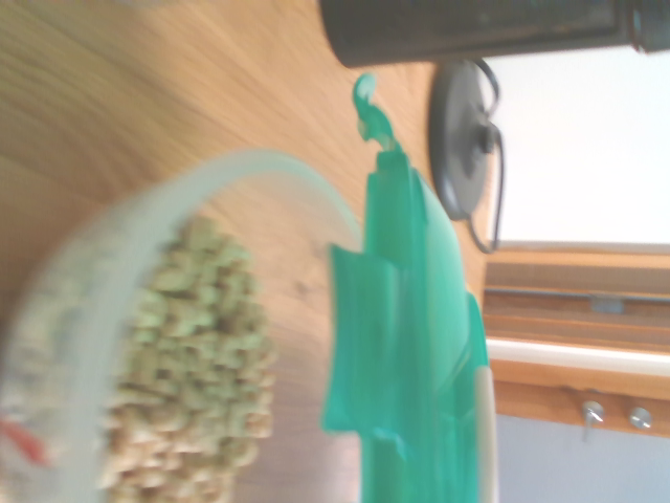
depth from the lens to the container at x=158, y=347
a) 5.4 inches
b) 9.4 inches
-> b
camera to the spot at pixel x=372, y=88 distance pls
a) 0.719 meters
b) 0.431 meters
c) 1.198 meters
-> b
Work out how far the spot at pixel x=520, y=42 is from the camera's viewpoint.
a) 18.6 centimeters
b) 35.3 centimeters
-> b
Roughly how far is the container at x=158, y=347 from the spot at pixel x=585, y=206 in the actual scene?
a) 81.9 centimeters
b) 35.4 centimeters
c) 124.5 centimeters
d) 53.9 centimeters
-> a
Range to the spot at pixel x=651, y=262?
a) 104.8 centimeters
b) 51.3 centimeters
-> a
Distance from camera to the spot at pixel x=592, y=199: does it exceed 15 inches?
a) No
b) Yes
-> b
